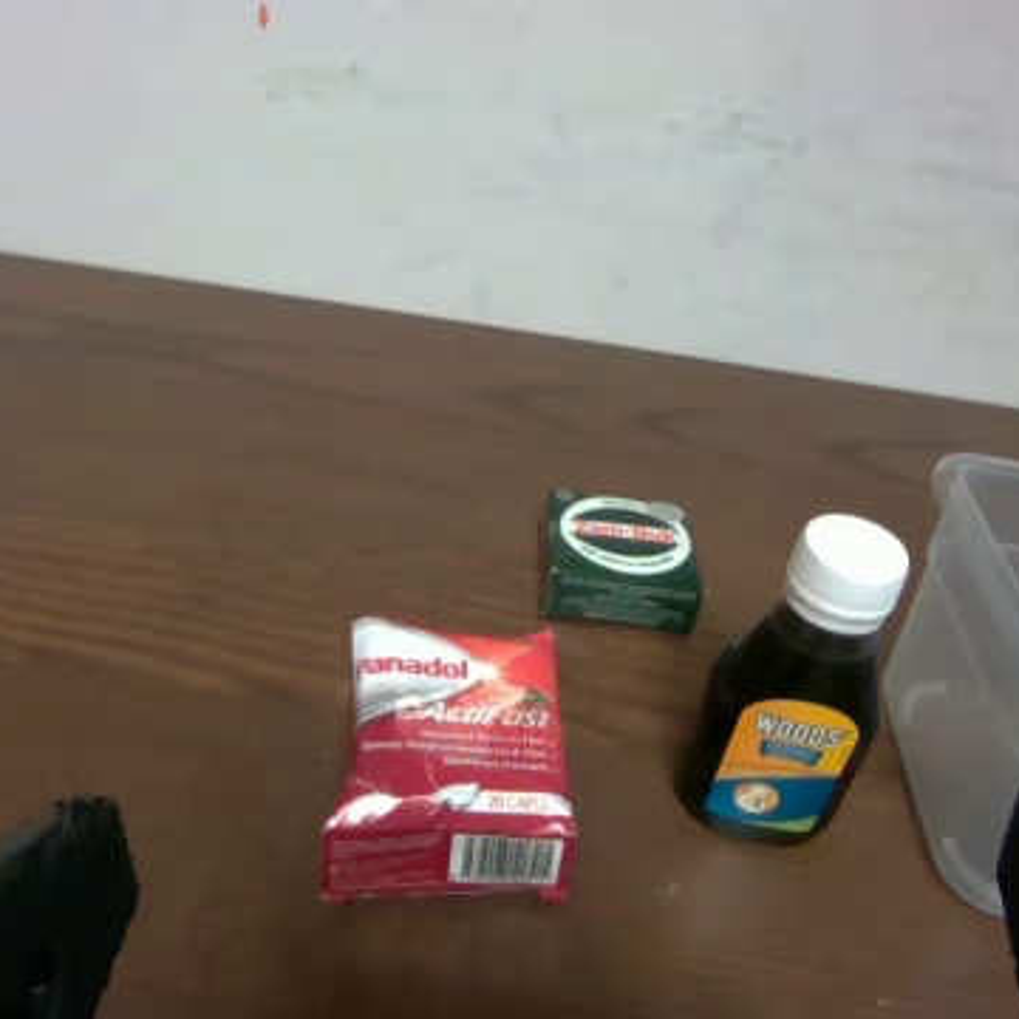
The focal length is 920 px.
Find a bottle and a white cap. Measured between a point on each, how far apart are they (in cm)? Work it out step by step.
Bottle: at (785, 726), depth ≈ 26.6 cm
White cap: at (850, 564), depth ≈ 24.0 cm
Offset in the image plane ≈ 4.9 cm
Depth offset = 26.6 - 24.0 = 2.6 cm
Total distance = sqrt(offset in the image plane^2 + depth offset^2) = sqrt(4.9^2 + 2.6^2) = 5.5 cm
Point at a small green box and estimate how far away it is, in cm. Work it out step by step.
Position in the image: (624, 576)
Edge pixels: (546, 553), (698, 570)
Apparent size = sqrt((698 - 546)^2 + (570 - 553)^2) = 153 px
Physical size ≈ 6.2 cm
Depth = focal length * physical size / apparent size = 920 * 6.2 / 153 = 37.3 cm
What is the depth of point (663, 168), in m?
0.545
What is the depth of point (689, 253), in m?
0.574
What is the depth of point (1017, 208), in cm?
54.5
